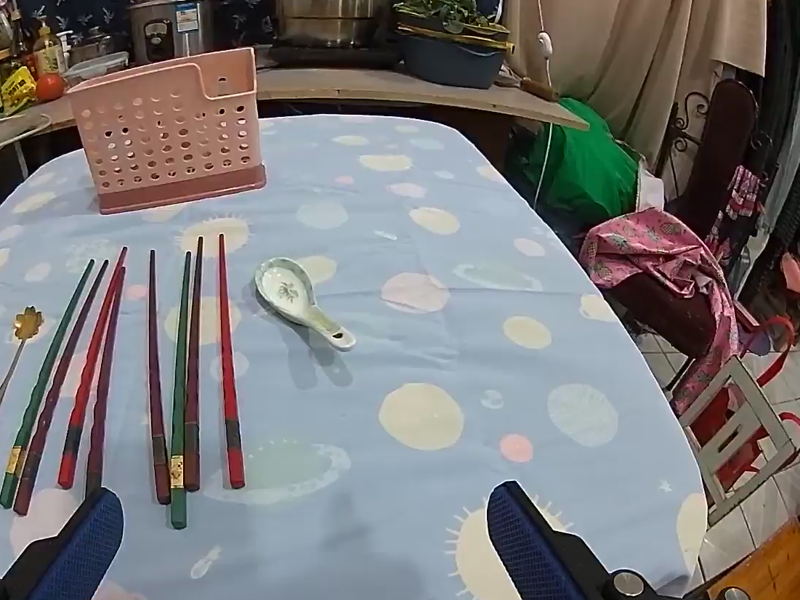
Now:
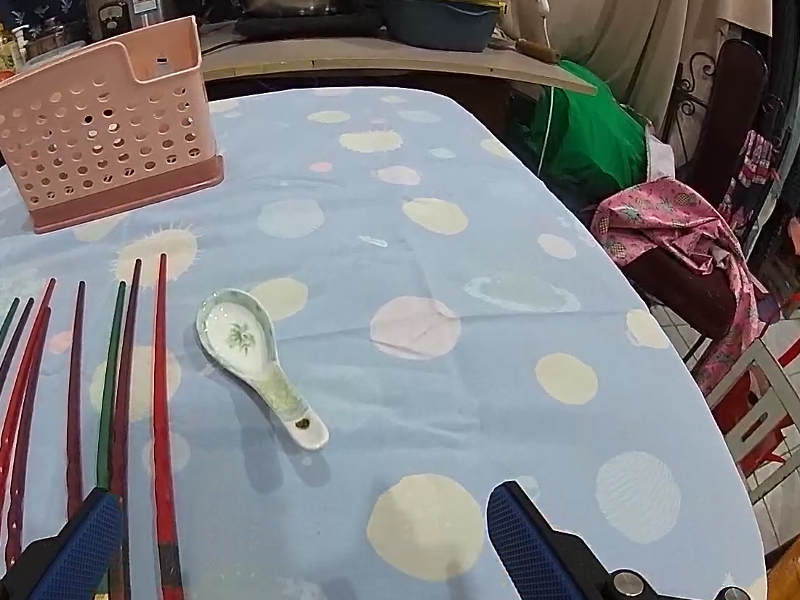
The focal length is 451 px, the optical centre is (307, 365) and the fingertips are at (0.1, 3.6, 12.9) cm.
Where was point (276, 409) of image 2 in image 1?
[319, 329]
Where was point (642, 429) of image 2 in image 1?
[586, 370]
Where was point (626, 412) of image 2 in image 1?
[574, 358]
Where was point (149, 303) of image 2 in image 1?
[212, 267]
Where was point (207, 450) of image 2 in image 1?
[261, 363]
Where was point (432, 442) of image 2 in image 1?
[425, 364]
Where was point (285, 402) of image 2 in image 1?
[324, 325]
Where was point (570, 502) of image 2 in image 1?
[528, 411]
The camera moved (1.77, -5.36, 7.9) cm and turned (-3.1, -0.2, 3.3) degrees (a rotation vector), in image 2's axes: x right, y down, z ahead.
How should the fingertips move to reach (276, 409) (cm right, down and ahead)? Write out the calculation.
In image 1: (319, 329)
Lens distortion: small
Without the rotation = (319, 329) rotated by (3.1, 0.2, -3.3) degrees = (318, 304)
Parallax in y = 304 - 409 = -105 px
Pixels from centre = 304 - 365 = -61 px
Depth = (focal length * move down - pixels from centre * move ahead) / parallax = (451 * (-5.36) - (-61) * 7.9) / (-105) = (-2417.36 - (-481.9)) / (-105) = -1935.46 / (-105) = 18.4 cm
Right of the camera = (x - centre x) * depth / focal length = (276 - 307) * 18.4 / 451 = -1.3 cm
Down from the camera = (y - centre y) * depth / focal length = (409 - 365) * 18.4 / 451 = 1.8 cm
From the fingertips = (right, down, depth) - fingertips = (-1.3, 1.8, 18.4) - (0.1, 3.6, 12.9) = (-1.4, -1.8, 5.5) cm
Is that point where the fingertips would close? no
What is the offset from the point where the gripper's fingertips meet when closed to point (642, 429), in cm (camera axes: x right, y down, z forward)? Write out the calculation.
In image 1: (586, 370)
Lens distortion: too large to triangulate
Estimated depth: about 18.2 cm
Right of the camera: about 17.1 cm
Down from the camera: about 3.3 cm
From the fingertips = (right, down, depth) - fingertips = (17.1, 3.3, 18.2) - (0.1, 3.6, 12.9) = (17.0, -0.3, 5.3) cm
Is that point where the fingertips would close? no
